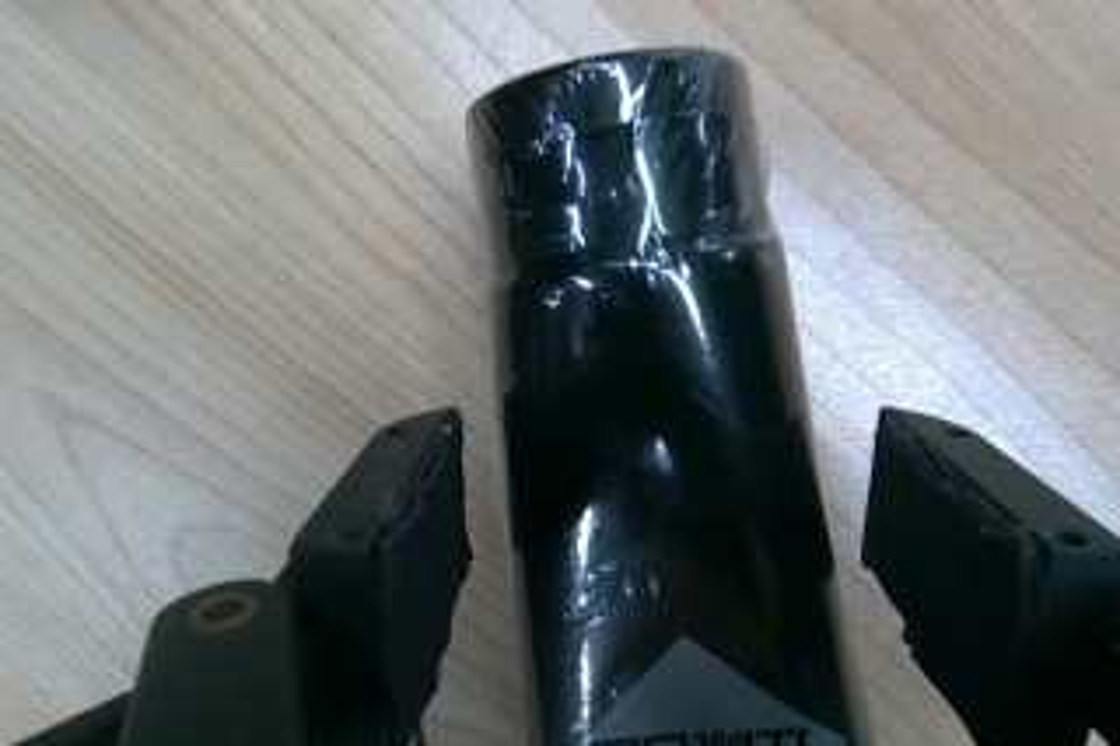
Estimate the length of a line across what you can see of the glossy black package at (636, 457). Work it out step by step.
Real span ≈ 3.8 cm
Opposite edges: (508, 473), (810, 437)
Apparent span = √((810 − 508)² + (473 − 437)²) = 304 px
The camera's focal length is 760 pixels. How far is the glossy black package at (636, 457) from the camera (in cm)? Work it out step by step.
Depth = focal length × real span ÷ apparent span = 760 × 3.8 ÷ 304 = 9.5 cm
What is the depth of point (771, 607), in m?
0.090
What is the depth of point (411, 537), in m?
0.075
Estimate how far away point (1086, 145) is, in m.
0.122
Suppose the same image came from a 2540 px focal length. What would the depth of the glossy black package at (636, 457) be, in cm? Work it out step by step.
Depth = focal length × real span ÷ apparent span = 2540 × 3.8 ÷ 304 = 31.8 cm
